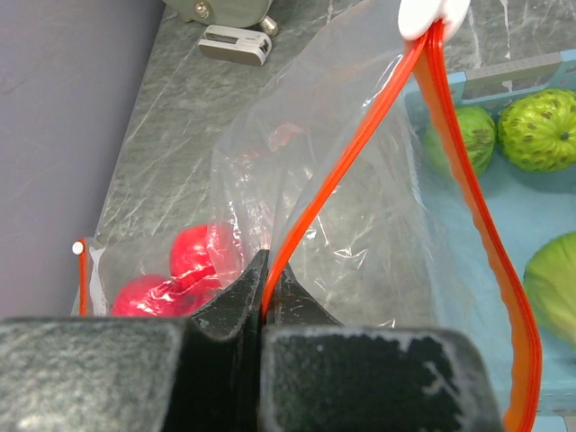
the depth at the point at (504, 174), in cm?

Roughly 36.6 cm.

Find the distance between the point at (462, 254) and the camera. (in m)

The point at (462, 254) sits about 0.351 m away.

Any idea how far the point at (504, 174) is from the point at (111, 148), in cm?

That's roughly 52.3 cm.

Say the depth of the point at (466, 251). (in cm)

Close to 35.1 cm.

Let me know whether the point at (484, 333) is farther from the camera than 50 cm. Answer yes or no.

No.

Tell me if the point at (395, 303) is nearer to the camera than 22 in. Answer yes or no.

Yes.

